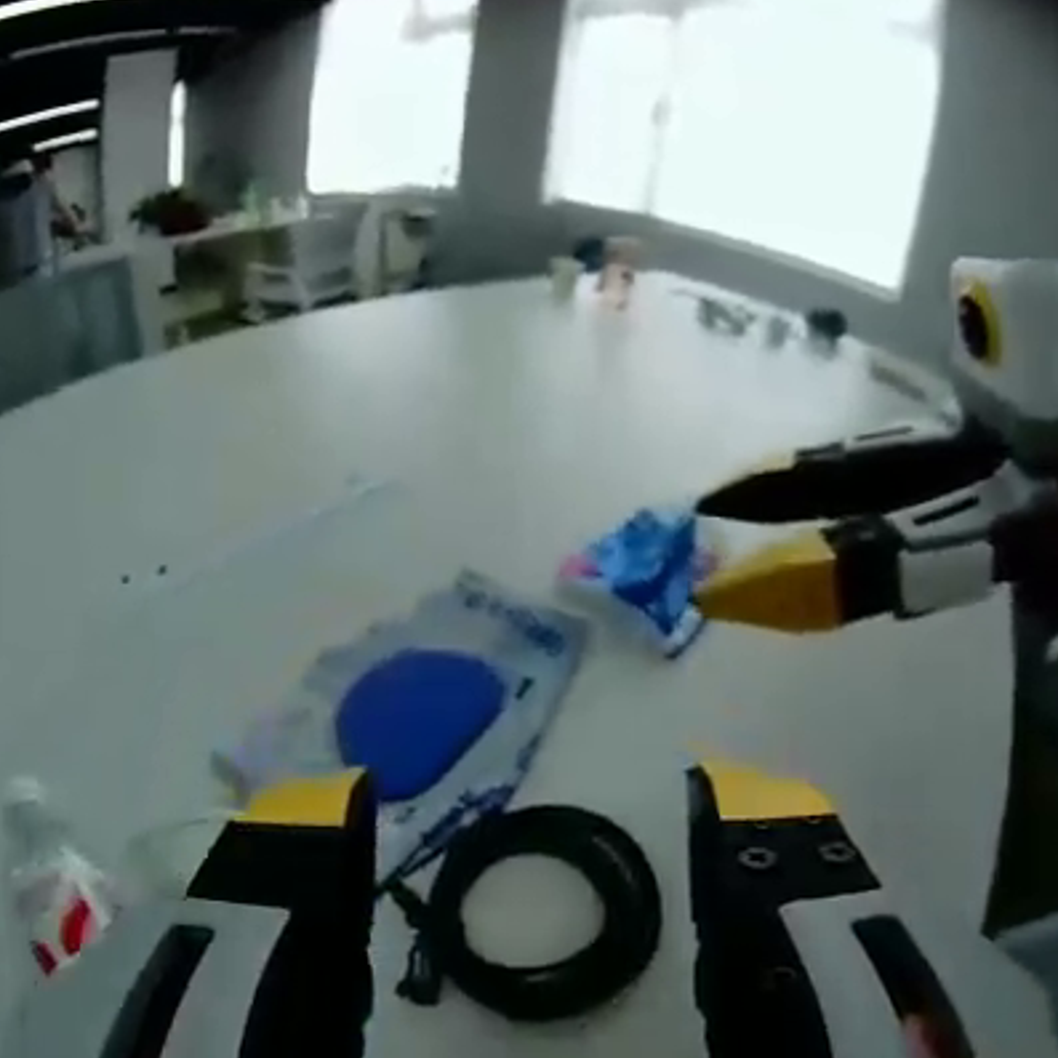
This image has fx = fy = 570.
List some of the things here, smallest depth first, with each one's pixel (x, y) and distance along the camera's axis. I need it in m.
- black coiled cable: [627, 886]; 0.229 m
- blue round object: [414, 712]; 0.299 m
- blue crumpled plastic package: [651, 566]; 0.401 m
- white chair: [318, 265]; 2.475 m
- white chair: [393, 238]; 2.655 m

